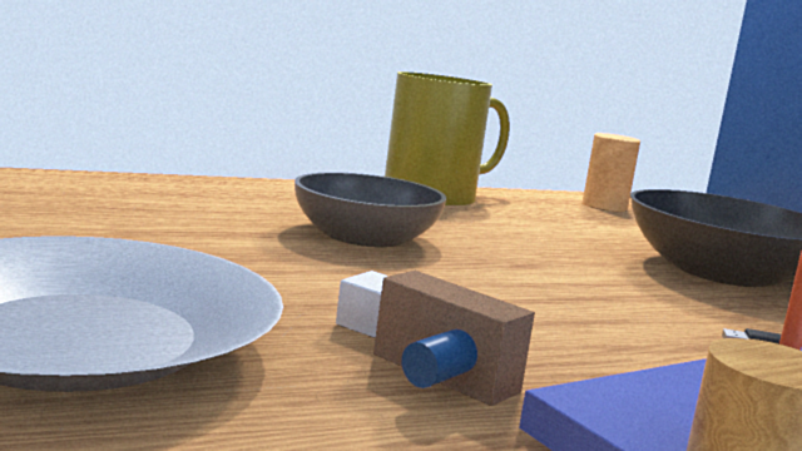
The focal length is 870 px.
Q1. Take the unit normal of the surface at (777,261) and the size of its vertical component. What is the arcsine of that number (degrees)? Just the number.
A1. 31

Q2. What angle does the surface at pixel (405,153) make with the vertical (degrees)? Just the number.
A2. 0

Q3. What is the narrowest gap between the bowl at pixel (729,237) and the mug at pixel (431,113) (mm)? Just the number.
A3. 154

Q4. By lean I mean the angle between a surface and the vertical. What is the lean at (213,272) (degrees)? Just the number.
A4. 60

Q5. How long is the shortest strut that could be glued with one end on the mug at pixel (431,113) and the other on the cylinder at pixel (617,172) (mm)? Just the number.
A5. 85

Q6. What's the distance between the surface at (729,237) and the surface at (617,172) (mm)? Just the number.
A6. 263

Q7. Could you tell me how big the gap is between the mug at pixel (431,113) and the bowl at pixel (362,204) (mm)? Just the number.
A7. 96

